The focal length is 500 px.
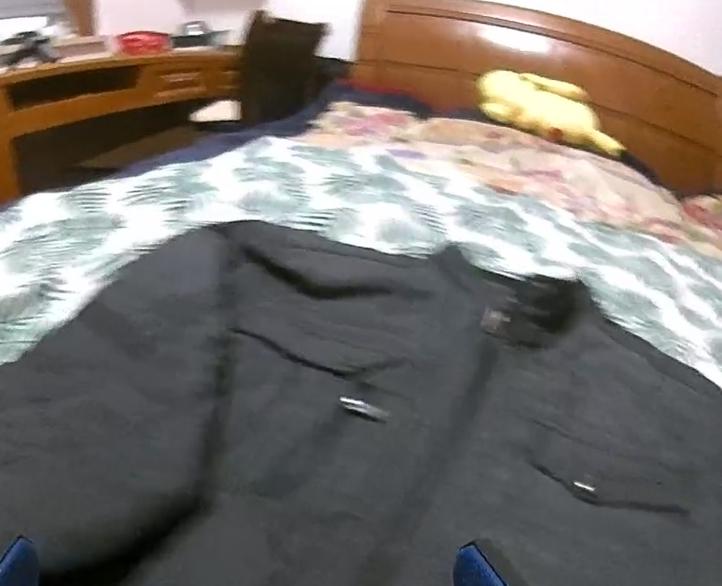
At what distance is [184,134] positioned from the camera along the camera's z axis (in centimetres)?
150.2

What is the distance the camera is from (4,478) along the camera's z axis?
0.160 metres

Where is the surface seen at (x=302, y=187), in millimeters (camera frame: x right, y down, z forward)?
(-81, -156, 721)

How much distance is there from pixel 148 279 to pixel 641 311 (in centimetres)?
50.2

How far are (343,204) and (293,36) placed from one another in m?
0.913

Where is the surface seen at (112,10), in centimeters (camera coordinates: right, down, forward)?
(-88.3, -120.0, 159.7)

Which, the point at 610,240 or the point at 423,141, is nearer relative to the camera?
the point at 610,240

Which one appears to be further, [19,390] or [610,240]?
[610,240]

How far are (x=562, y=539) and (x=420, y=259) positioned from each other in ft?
1.048

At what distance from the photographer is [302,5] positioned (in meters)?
1.838

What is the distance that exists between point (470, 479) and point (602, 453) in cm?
10.5

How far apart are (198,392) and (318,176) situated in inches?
23.18

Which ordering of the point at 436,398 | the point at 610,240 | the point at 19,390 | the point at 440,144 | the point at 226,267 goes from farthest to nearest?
the point at 440,144 > the point at 610,240 > the point at 226,267 > the point at 436,398 > the point at 19,390

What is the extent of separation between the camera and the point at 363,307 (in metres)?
0.398

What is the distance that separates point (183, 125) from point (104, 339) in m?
1.540

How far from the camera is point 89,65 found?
1164 millimetres

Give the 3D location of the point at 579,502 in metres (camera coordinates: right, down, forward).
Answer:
(0.130, 0.108, 0.246)

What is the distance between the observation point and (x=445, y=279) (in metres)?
0.463

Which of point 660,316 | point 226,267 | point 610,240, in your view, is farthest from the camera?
point 610,240

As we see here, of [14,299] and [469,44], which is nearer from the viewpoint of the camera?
[14,299]

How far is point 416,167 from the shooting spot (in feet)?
3.220

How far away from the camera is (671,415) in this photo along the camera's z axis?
0.321 metres

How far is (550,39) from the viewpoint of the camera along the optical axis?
4.989 feet
